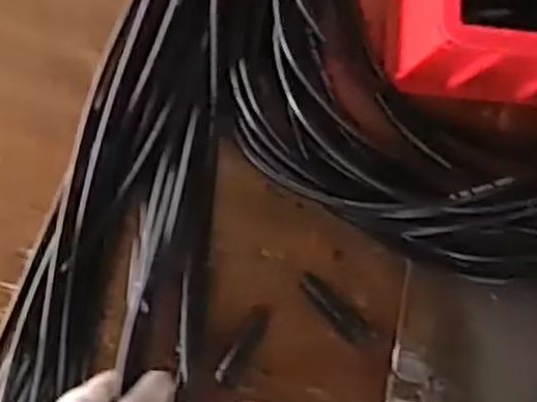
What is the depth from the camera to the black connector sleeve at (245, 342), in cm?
65.0
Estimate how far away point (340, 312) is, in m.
0.661
